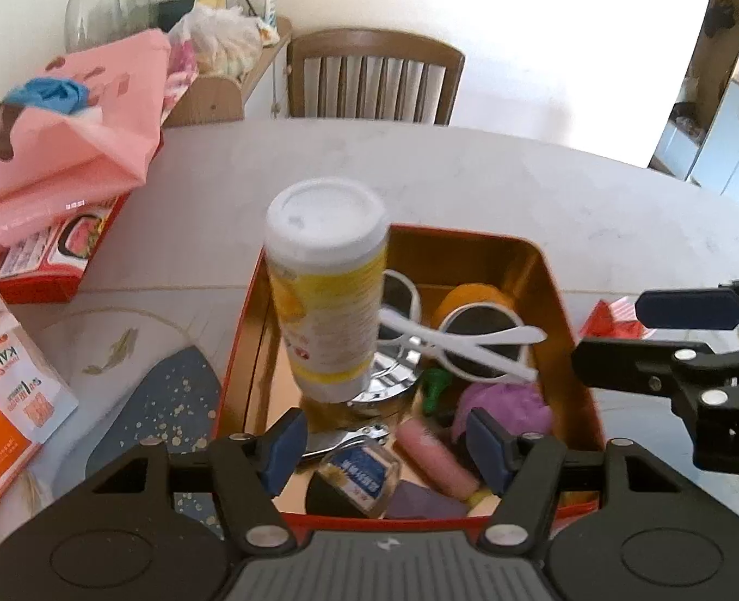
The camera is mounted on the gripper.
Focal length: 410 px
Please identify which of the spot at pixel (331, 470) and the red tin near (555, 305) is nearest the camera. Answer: The closer one is the spot at pixel (331, 470).
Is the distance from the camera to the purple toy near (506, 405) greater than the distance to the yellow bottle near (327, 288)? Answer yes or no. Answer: yes
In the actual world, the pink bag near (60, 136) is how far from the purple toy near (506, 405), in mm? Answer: About 283 millimeters apart.
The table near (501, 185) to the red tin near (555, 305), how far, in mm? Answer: They're about 241 millimeters apart.
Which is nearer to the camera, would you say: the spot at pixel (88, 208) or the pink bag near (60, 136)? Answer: It looks like the pink bag near (60, 136) is nearer.
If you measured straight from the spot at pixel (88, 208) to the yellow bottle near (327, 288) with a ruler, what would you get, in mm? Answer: Around 175 millimeters.
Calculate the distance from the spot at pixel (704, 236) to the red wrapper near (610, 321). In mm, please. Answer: About 344 millimeters, straight-line.
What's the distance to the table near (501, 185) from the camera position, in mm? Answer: It's about 429 millimeters away.
